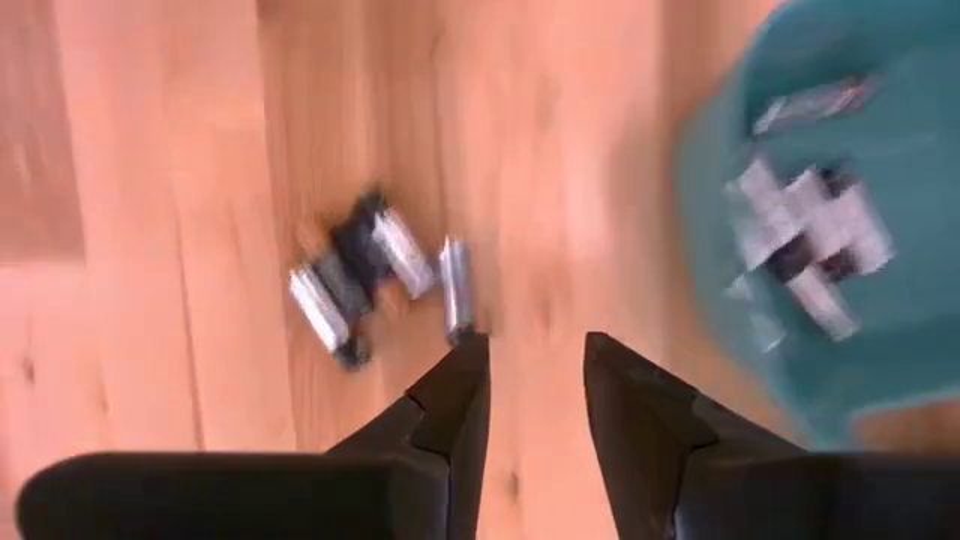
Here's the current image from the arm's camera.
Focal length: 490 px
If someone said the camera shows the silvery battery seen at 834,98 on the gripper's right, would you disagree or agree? agree
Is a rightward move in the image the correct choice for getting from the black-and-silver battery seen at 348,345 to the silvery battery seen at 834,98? yes
